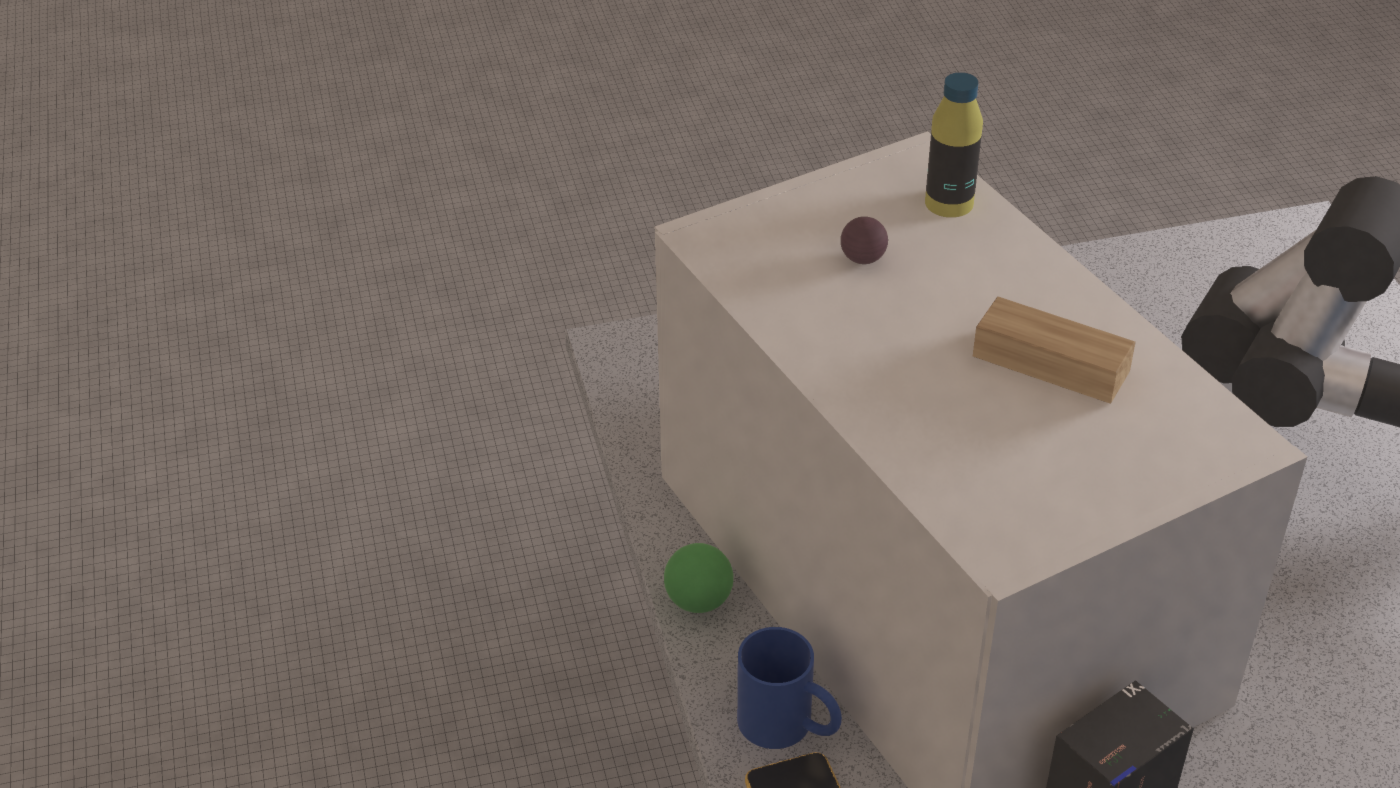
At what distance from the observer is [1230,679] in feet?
5.539

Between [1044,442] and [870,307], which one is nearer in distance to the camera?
[1044,442]

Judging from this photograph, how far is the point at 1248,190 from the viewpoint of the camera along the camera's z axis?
360.5 centimetres

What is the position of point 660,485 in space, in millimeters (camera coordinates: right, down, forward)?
(-41, 94, 1942)

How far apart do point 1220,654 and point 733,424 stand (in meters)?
0.475

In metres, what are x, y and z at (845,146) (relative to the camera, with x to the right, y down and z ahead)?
(0.287, -0.488, 3.721)

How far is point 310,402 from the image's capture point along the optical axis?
317.7 cm

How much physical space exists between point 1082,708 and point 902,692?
0.150m

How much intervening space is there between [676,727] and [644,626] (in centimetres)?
19.4

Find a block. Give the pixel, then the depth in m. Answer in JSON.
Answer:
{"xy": [1053, 349], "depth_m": 1.559}

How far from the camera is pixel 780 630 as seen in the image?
1.682 meters

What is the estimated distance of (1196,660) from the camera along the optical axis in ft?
5.350

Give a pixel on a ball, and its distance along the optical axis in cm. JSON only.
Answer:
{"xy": [698, 578], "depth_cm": 176.9}

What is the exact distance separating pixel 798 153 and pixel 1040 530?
2.323 meters

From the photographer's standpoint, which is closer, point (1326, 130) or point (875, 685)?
point (875, 685)

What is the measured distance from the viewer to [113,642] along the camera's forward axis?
2.791 metres

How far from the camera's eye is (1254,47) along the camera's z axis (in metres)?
3.980

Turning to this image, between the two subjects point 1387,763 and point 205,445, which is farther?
point 205,445

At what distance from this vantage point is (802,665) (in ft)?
5.561
